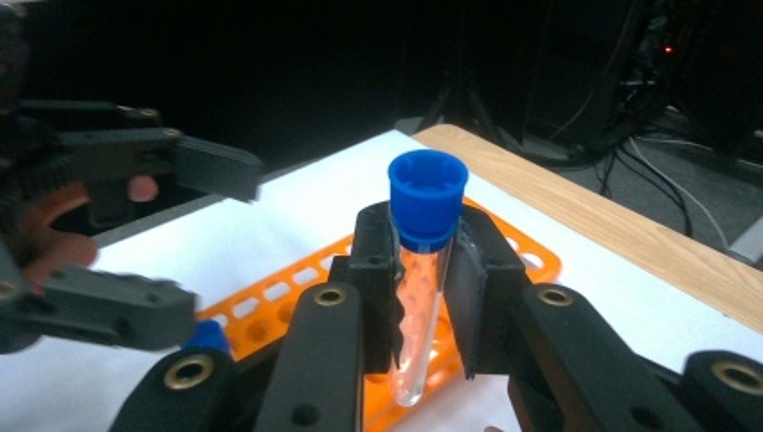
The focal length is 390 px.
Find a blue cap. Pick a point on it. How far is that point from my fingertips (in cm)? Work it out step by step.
Where the fingertips would meet: at (411, 238), depth ≈ 11.2 cm
Blue cap: at (427, 173), depth ≈ 7.3 cm
Forward = object depth - fingertip depth = 7.3 - 11.2 = -3.9 cm
Right of the fingertips ≈ 0.0 cm
Down from the fingertips ≈ -1.4 cm
Distance = sqrt(forward^2 + right^2 + down^2) = sqrt((-3.9)^2 + 0.0^2 + (-1.4)^2) = 4.1 cm
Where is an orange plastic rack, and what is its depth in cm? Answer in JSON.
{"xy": [252, 314], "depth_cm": 25.6}
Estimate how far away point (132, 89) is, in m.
0.882
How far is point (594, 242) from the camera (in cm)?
38.5
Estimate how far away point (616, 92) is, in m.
1.375
